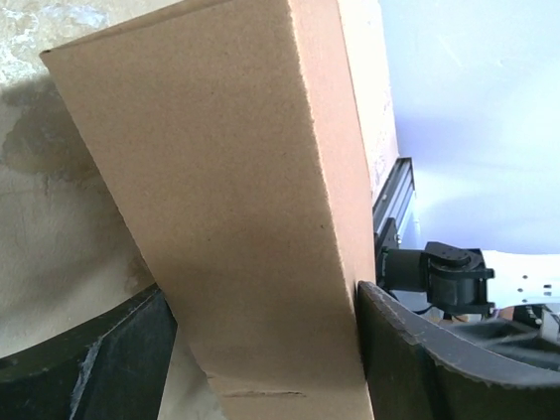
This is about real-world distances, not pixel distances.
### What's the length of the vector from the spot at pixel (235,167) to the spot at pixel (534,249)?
Around 85.1 cm

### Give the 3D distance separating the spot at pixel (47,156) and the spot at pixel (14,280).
Around 5.3 cm

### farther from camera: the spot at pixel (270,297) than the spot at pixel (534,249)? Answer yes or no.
No

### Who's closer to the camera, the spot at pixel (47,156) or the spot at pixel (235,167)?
The spot at pixel (235,167)

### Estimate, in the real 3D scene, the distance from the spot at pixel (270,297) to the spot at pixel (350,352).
Around 3.3 cm

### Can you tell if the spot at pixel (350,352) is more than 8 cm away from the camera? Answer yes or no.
Yes

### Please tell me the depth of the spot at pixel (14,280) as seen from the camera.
Around 15.5 cm

